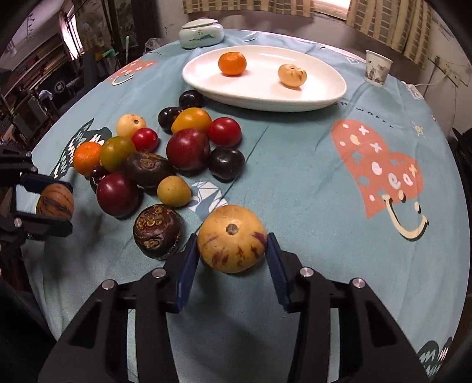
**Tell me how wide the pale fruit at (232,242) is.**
4 cm.

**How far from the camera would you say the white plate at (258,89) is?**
23 cm.

